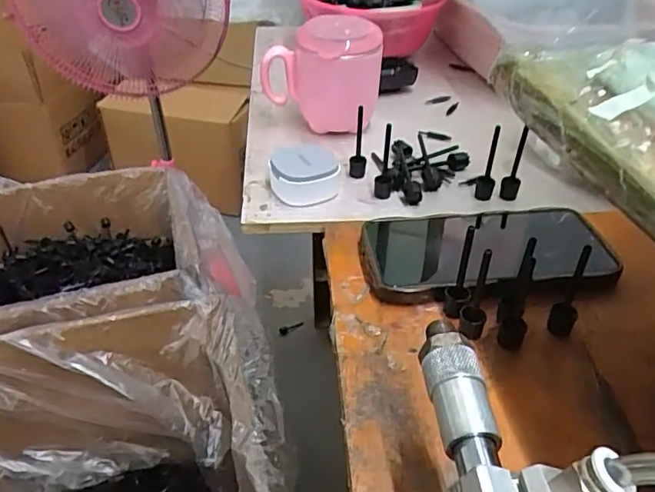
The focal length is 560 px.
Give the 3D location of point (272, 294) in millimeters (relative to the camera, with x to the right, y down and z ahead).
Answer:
(-136, 119, 1381)

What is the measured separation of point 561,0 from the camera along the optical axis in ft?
1.810

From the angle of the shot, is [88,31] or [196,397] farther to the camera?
[88,31]

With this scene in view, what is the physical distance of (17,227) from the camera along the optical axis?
38.43 inches

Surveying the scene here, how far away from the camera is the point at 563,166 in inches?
19.41

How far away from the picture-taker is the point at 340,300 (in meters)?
0.361

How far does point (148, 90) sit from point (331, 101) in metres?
0.589

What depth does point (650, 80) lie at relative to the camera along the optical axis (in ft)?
0.796

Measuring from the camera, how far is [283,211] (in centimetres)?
43.8

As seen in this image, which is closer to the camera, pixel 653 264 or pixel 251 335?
pixel 653 264

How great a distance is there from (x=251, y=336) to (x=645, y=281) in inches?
17.16

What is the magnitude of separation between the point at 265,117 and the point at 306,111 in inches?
1.69

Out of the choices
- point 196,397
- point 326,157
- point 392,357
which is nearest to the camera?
point 392,357

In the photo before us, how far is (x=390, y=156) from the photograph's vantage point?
1.668 feet

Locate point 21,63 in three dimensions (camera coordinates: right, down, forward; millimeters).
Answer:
(-840, -501, 1526)

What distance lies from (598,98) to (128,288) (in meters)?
0.659

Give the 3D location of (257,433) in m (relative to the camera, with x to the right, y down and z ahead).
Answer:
(-0.072, 0.192, 0.572)

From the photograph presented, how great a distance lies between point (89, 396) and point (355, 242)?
0.522 m

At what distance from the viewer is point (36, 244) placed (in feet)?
3.260

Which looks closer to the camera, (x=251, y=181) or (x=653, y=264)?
(x=653, y=264)

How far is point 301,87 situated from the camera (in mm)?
545

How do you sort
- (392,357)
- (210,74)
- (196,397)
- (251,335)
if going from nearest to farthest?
(392,357) < (251,335) < (196,397) < (210,74)

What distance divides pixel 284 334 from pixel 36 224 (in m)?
0.573
